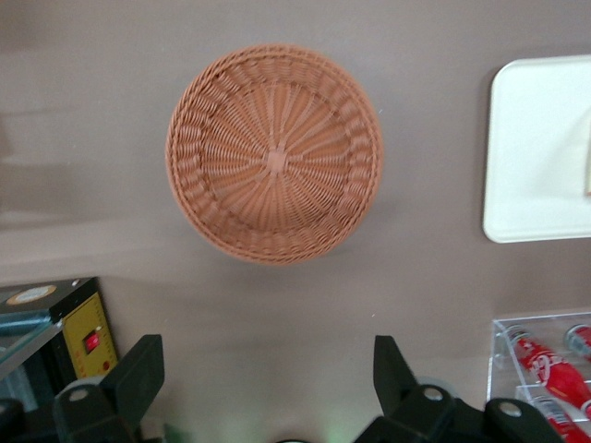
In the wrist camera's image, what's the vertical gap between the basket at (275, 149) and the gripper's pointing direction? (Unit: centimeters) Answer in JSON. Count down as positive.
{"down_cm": -10.2}
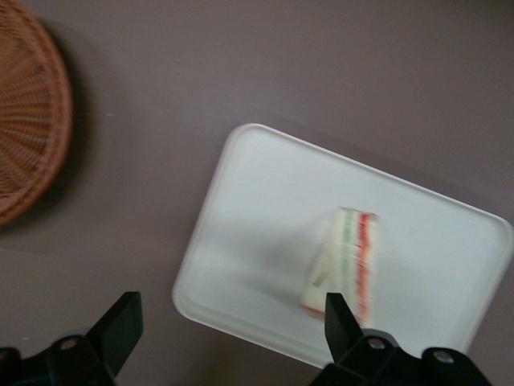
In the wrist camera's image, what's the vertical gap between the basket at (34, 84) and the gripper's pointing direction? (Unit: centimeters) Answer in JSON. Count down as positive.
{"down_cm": -15.1}
